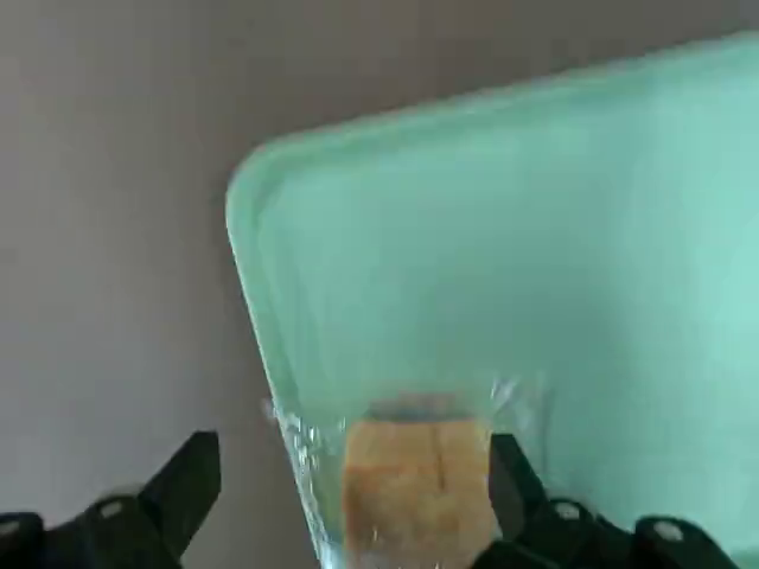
Input: The distance from the gripper fingertips to the green tray located at (557,228) is what?
(A) 4 cm (B) 14 cm (C) 2 cm (D) 7 cm
Output: B
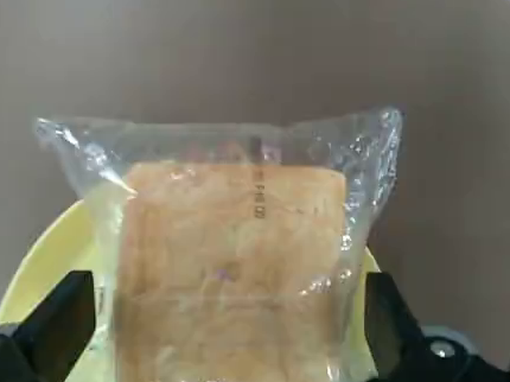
Input: The distance from the gripper fingertips to the yellow plate located at (63,249) is what?
(A) 10 cm (B) 15 cm
Output: A
